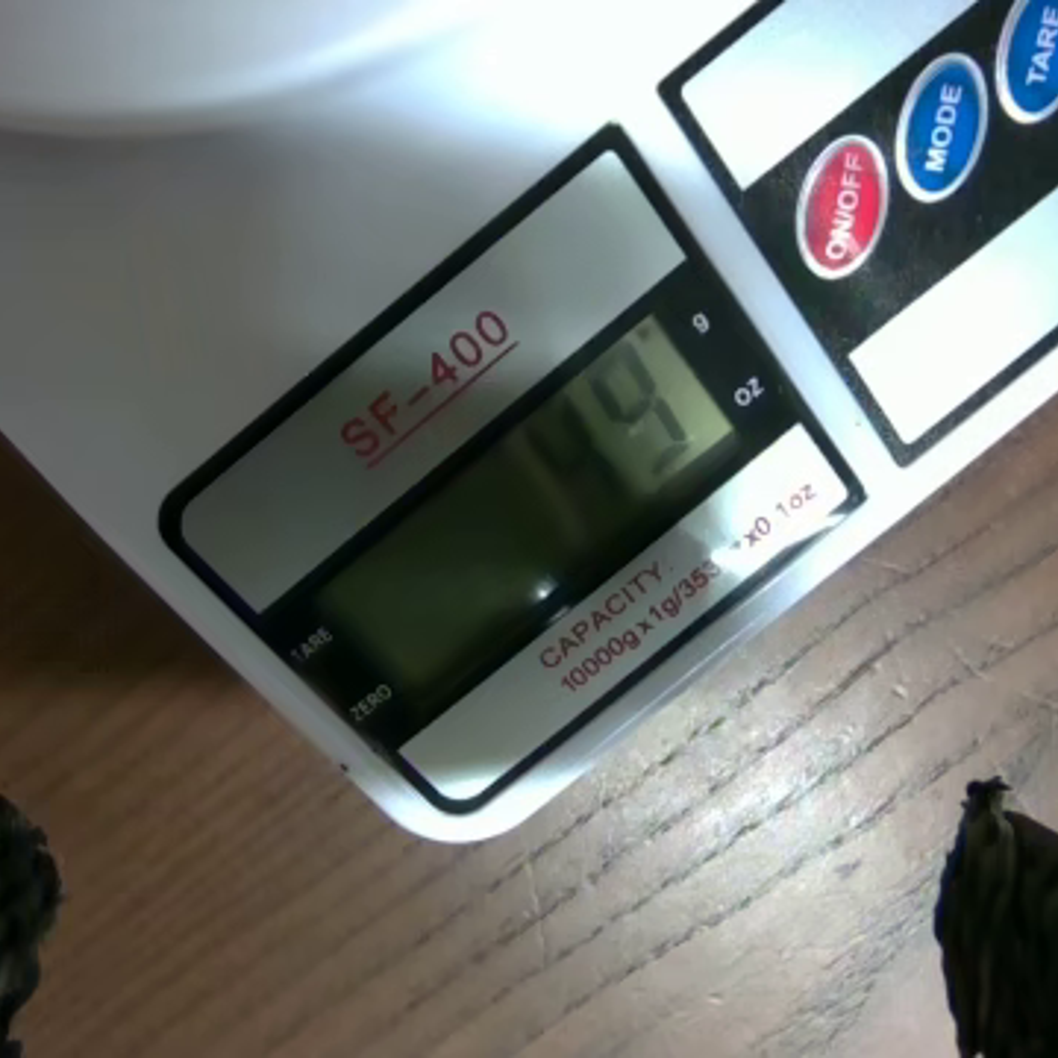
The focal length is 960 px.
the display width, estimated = 20 millimetres
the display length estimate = 51 millimetres
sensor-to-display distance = 114 millimetres
